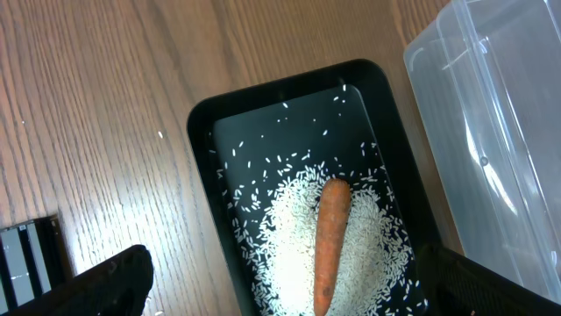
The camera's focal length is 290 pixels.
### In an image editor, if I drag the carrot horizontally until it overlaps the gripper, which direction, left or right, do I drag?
left

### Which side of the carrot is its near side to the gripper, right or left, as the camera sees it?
left

